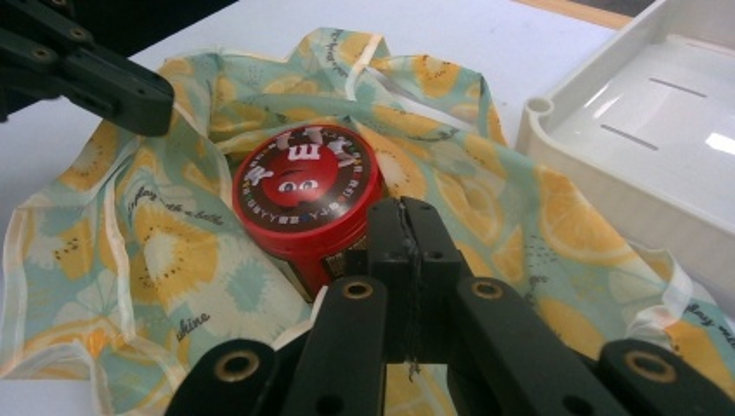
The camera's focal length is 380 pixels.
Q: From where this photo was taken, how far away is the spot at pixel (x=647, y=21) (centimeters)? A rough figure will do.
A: Around 26 cm.
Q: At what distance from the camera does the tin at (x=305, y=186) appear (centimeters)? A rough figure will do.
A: I'd estimate 16 cm.
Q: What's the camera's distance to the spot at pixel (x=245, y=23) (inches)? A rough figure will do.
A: 16 in or so.
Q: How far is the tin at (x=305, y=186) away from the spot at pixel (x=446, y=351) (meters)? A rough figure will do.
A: Around 0.10 m.
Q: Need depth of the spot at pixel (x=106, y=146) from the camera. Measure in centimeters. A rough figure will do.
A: Approximately 19 cm.
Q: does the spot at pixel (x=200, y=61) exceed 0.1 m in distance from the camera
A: yep
